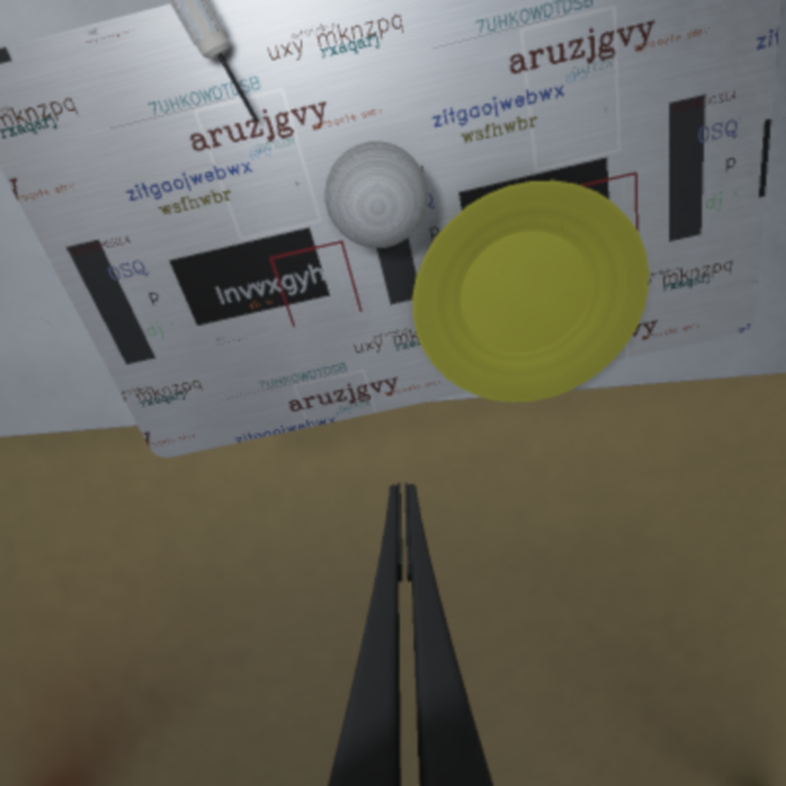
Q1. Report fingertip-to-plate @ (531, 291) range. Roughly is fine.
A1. About 29 centimetres

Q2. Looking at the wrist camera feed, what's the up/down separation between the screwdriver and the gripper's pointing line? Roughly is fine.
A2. 14 centimetres up

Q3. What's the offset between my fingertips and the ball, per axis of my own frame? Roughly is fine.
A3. 1 centimetre to the left; 4 centimetres up; 20 centimetres forward

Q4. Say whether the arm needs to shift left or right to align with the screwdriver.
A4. Left

